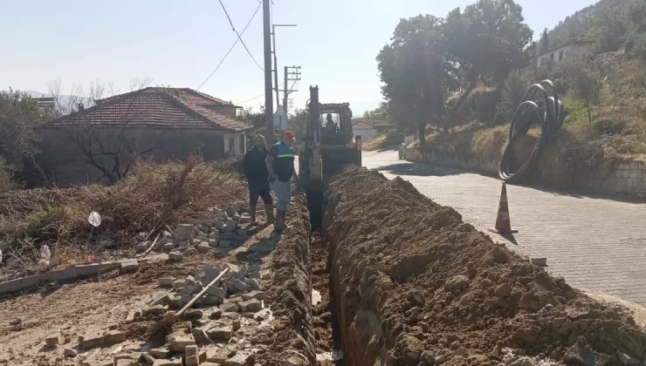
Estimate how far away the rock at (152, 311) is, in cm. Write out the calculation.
Opposite edges: (141, 311), (166, 308)
Real size ≈ 25.3 cm
Size in pixels = √((166 - 141)² + (311 - 308)²) = 25 px
Focal length ≈ 500 px
Depth = focal length × real size / size in pixels = 500 × 25.3 / 25 = 506.0 cm
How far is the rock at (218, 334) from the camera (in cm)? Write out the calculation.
Opposite edges: (206, 333), (233, 331)
Real size ≈ 23.8 cm
Size in pixels = √((233 - 206)² + (333 - 331)²) = 27 px
Depth = focal length × real size / size in pixels = 500 × 23.8 / 27 = 440.7 cm
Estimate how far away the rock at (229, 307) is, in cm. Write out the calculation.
Opposite edges: (218, 307), (238, 307)
Real size ≈ 19.9 cm
Size in pixels = 238 - 218 = 20 px
Depth = focal length × real size / size in pixels = 500 × 19.9 / 20 = 497.5 cm
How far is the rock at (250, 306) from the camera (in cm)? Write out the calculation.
Opposite edges: (238, 308), (263, 302)
Real size ≈ 26.6 cm
Size in pixels = √((263 - 238)² + (308 - 302)²) = 26 px
Depth = focal length × real size / size in pixels = 500 × 26.6 / 26 = 511.5 cm
